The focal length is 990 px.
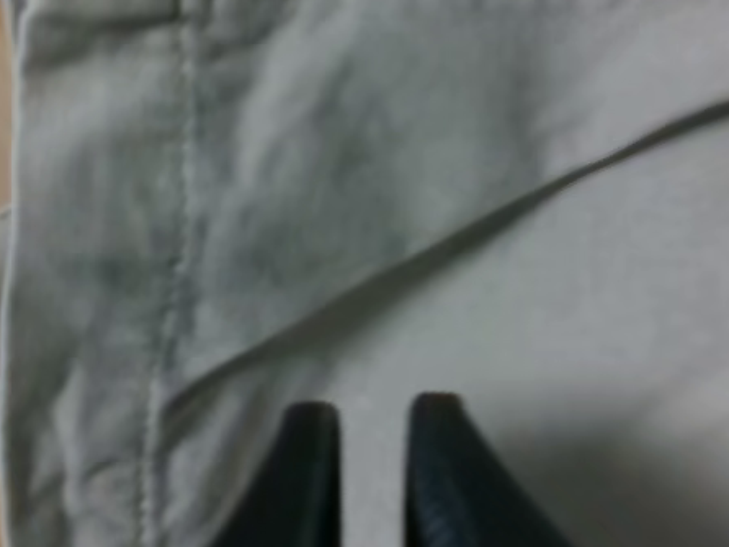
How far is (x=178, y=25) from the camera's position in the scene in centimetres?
14.8

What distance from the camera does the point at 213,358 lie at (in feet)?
0.529

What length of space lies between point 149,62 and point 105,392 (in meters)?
0.052

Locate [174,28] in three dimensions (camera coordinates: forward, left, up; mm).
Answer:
(148, 29, 37)

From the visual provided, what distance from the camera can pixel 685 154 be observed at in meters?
0.174

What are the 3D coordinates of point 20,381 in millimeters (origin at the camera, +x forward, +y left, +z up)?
(151, 52, -16)

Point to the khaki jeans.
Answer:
(456, 195)

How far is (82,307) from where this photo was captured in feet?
0.495

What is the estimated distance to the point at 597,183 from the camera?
0.176m

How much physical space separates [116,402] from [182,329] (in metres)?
0.015

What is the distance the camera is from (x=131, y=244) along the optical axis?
150mm

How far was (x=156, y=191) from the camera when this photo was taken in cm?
14.9

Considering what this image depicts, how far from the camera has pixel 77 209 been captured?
147 millimetres

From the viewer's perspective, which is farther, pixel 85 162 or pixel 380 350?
pixel 380 350

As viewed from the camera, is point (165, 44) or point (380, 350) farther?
point (380, 350)

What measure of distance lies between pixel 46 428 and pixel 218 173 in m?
0.048

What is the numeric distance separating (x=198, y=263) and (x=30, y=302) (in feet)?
0.084
